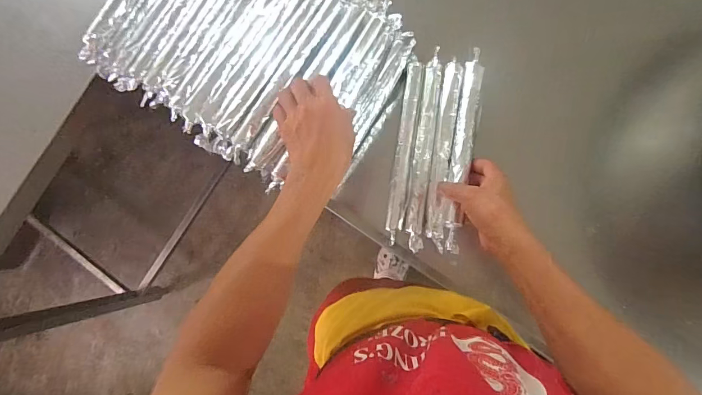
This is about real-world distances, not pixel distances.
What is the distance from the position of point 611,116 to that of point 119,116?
151.8 cm

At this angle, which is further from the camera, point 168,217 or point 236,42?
point 168,217

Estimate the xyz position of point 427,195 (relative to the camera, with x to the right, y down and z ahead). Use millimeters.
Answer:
(111, -3, 567)

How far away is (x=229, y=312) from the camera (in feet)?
1.25

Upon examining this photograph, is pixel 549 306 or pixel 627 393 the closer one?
pixel 627 393

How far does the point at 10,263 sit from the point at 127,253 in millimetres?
375

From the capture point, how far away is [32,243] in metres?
1.44

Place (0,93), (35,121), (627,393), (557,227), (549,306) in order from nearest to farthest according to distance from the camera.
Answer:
(627,393) → (549,306) → (557,227) → (0,93) → (35,121)

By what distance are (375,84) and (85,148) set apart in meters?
1.32

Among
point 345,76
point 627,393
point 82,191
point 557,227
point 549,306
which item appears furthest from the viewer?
point 82,191

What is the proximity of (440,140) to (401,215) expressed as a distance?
12.4cm

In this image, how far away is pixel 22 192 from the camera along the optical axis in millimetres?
702

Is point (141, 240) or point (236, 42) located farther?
point (141, 240)

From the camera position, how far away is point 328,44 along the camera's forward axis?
54.2 centimetres

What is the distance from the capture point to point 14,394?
139.6 centimetres

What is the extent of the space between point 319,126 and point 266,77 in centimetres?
15.0

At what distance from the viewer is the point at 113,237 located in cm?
148.0

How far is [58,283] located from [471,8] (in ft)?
5.56

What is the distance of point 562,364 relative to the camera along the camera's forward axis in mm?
391

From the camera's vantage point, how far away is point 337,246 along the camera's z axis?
4.536ft

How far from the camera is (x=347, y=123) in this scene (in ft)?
1.55

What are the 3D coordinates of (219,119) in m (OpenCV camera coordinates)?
(-0.185, -0.109, 0.547)

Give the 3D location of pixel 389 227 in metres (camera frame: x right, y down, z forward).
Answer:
(0.056, 0.044, 0.567)
